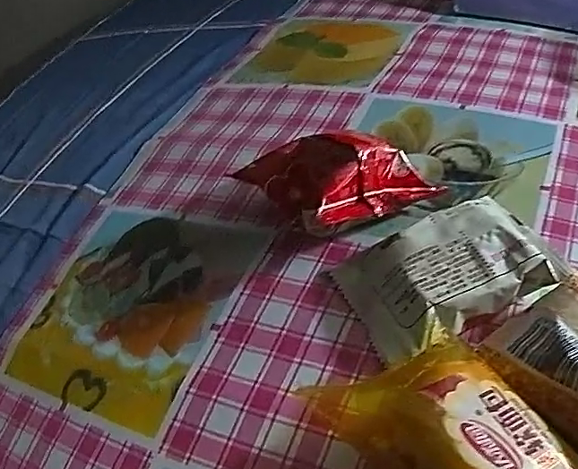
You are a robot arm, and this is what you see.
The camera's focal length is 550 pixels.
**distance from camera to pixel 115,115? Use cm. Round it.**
Depth: 42 cm.

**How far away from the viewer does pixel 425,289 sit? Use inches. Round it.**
Approximately 8 in.

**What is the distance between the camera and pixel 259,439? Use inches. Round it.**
Looks like 8 in.

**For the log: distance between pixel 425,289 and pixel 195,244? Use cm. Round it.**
Somewhere around 13 cm.

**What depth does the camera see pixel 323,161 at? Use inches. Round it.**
Somewhere near 10 in.

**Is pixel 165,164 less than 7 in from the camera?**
no

